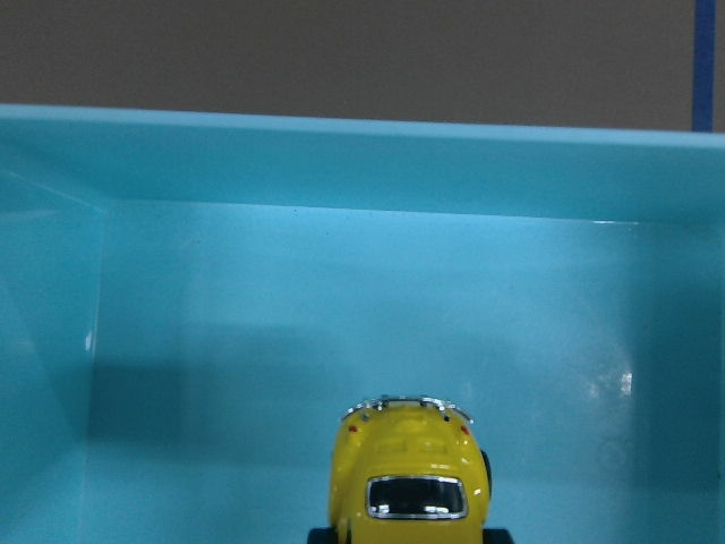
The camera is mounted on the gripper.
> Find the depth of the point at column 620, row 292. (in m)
~0.250 metres.
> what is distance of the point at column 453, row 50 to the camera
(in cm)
~26.0 centimetres.
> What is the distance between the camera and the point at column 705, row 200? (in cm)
~21.1 centimetres.
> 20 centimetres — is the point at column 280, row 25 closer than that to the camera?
No.
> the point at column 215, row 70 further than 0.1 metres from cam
Yes.
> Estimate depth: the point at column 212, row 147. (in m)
~0.177 metres.
